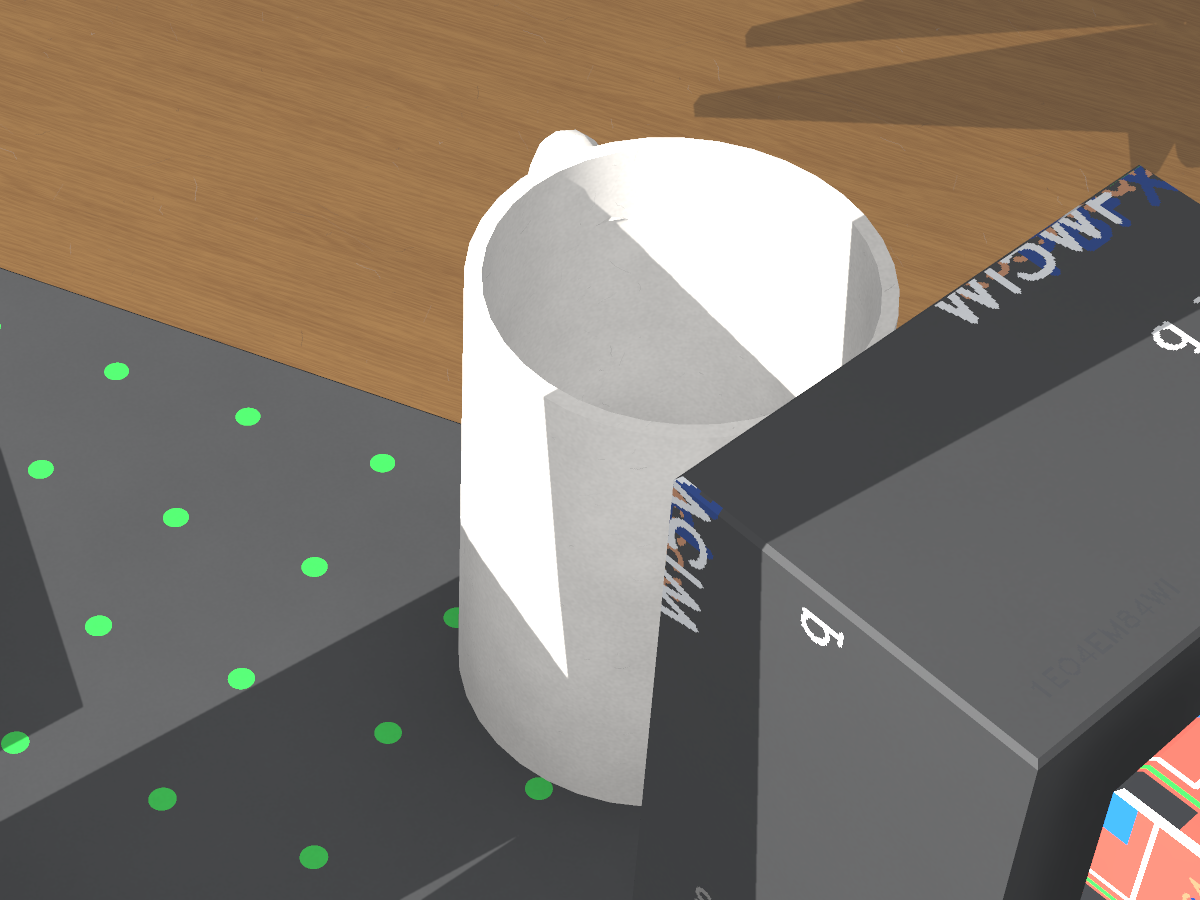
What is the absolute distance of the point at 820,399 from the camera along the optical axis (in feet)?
1.213

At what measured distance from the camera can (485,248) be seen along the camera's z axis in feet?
1.565

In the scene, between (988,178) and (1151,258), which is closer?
(1151,258)

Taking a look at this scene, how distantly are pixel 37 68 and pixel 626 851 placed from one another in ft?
4.433

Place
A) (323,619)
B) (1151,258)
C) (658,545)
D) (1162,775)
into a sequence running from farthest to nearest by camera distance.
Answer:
(323,619) → (658,545) → (1151,258) → (1162,775)

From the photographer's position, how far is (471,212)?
170.2 cm

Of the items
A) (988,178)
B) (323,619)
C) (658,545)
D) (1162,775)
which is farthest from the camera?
(988,178)

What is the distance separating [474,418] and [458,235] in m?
1.215

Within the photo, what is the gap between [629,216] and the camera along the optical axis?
1.667ft

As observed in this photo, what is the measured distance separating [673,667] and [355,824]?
0.149 m

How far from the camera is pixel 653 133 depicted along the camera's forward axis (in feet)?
5.777

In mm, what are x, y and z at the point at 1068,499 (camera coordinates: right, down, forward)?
(61, 6, 359)

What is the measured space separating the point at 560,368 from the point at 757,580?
0.179 m

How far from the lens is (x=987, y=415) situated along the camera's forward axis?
369 mm

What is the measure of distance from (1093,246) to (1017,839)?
9.5 centimetres

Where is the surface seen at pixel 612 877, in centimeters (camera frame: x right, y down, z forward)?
(0.2, 7.9, 51.1)

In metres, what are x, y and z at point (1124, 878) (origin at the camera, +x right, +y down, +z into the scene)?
(0.064, 0.052, 0.337)

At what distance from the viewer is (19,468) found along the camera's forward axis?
1.882ft

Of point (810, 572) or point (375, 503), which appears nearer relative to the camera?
point (810, 572)

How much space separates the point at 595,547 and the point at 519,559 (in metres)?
0.020

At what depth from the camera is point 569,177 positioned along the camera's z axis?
0.494 meters

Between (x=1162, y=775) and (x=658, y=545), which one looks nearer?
(x=1162, y=775)

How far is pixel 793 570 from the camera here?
13.75 inches
